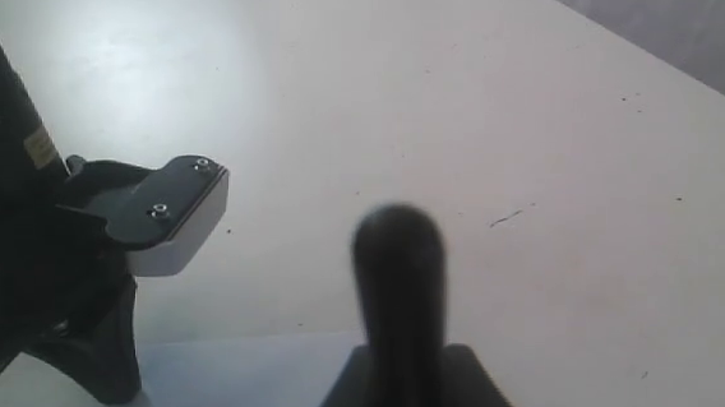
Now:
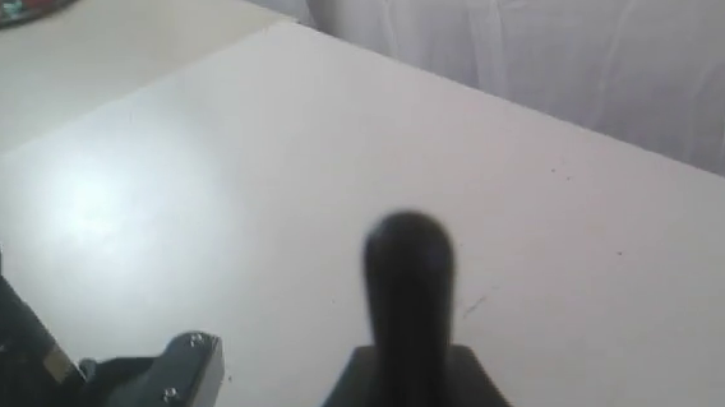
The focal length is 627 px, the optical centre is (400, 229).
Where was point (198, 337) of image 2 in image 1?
[205, 162]
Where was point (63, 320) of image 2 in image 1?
[65, 132]
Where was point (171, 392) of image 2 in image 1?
[161, 208]
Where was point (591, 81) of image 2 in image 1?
[687, 15]
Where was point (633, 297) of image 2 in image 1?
[683, 248]
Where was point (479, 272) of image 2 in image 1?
[518, 184]
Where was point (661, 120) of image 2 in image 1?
out of view
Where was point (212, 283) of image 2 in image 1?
[229, 131]
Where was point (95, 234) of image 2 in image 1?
[116, 53]
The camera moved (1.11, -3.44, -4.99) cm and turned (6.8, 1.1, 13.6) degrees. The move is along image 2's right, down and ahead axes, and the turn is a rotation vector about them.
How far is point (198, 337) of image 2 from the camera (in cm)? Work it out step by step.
In image 1: (205, 162)
Lens distortion: small
With the camera's turn undone = (205, 162) rotated by (-6.8, -1.1, -13.6) degrees = (191, 285)
Parallax in y = 285 - 337 = -52 px
Pixels from centre = 285 - 229 = 56 px
Depth = (focal length × move down - pixels from centre × move ahead) / parallax = (627 × (-3.44) - 56 × (-4.99)) / (-52) = (-2156.88 - (-279.44)) / (-52) = -1877.44 / (-52) = 36.1 cm
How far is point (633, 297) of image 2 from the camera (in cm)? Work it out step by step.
In image 1: (683, 248)
Lens distortion: small
With the camera's turn undone = (683, 248) rotated by (-6.8, -1.1, -13.6) degrees = (675, 256)
Parallax in x = 675 - 633 = 42 px
Pixels from centre = 675 - 400 = 275 px
Depth = (focal length × move right - pixels from centre × move ahead) / parallax = (627 × 1.11 - 275 × (-4.99)) / 42 = (695.97 - (-1372.25)) / 42 = 2068.22 / 42 = 49.2 cm
